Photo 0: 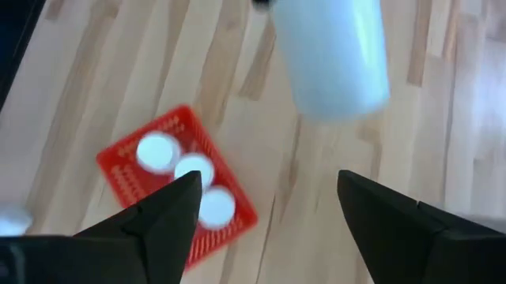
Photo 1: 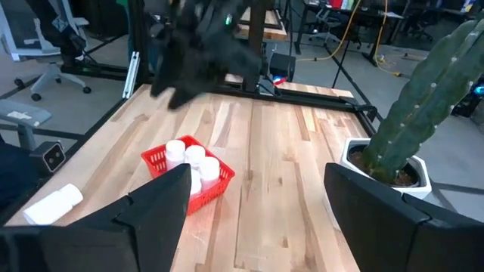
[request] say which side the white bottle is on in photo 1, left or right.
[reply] Left.
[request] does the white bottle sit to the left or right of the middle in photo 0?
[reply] Right.
